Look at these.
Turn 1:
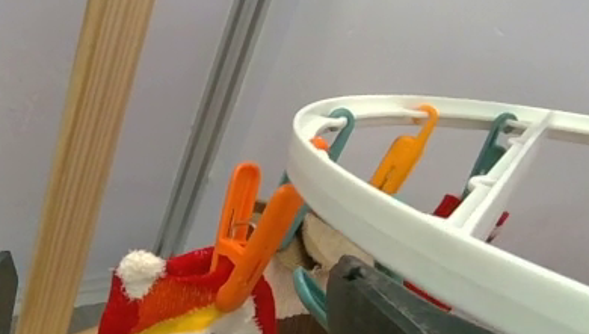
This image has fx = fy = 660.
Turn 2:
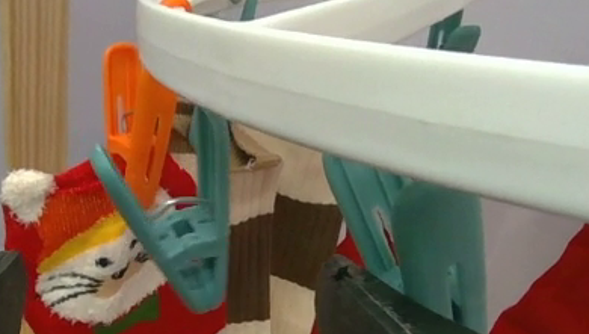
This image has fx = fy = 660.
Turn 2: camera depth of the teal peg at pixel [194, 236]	0.226 m.
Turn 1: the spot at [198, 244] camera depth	0.874 m.
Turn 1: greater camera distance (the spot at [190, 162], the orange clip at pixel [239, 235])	The spot at [190, 162].
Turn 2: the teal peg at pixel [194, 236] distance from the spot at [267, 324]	0.152 m.
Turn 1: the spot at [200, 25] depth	0.747 m.
